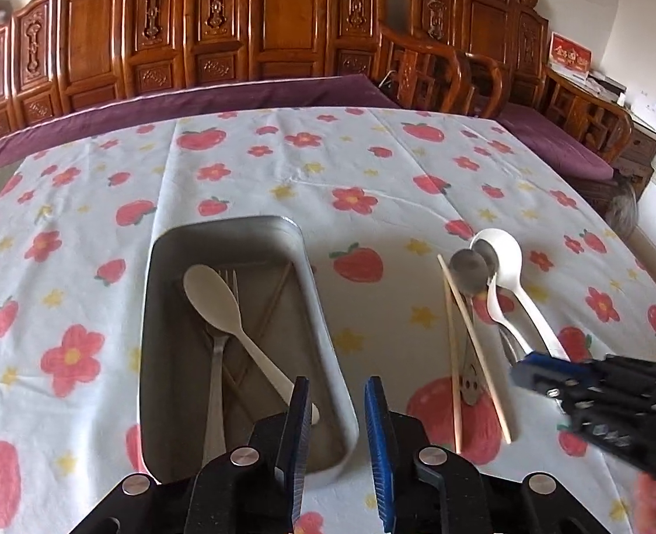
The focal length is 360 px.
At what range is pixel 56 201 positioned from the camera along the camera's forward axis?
0.40 m

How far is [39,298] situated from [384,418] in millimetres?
366

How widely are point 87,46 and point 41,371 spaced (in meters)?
1.24

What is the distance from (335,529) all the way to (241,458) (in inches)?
6.14

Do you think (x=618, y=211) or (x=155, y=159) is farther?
(x=618, y=211)

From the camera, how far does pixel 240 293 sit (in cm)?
30.7

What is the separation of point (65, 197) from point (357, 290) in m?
0.42

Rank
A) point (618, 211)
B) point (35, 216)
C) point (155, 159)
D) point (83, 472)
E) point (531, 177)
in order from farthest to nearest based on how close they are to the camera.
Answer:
point (618, 211)
point (531, 177)
point (155, 159)
point (35, 216)
point (83, 472)

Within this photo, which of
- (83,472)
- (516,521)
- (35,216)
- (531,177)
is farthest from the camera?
(531,177)

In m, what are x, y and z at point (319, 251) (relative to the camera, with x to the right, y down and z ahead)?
(-0.008, -0.015, 0.354)

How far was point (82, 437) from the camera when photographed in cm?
19.8

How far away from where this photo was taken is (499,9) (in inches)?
43.18

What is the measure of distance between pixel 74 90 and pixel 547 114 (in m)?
1.92

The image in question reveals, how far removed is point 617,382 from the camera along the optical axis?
177mm

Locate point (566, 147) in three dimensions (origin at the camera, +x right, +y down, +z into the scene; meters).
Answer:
(0.799, -0.425, 0.972)

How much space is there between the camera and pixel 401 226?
1.295ft

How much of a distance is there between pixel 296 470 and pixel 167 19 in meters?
1.34

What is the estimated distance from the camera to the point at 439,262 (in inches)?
14.19

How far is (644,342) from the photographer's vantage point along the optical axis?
0.31 m

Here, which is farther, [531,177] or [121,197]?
[531,177]

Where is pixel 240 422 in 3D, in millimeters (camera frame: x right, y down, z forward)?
(-62, 106, 226)

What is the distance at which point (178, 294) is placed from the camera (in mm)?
297

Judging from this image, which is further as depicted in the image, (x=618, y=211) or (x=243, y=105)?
(x=618, y=211)
